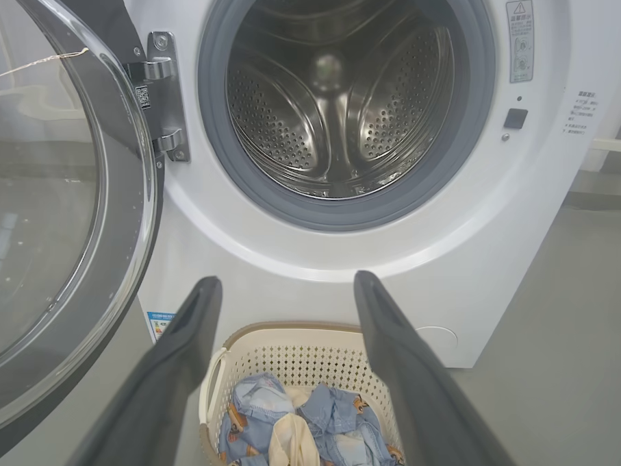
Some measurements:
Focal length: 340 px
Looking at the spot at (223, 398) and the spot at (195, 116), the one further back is the spot at (223, 398).
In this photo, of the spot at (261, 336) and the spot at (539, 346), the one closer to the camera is the spot at (261, 336).
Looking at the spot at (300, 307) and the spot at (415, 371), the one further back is the spot at (300, 307).
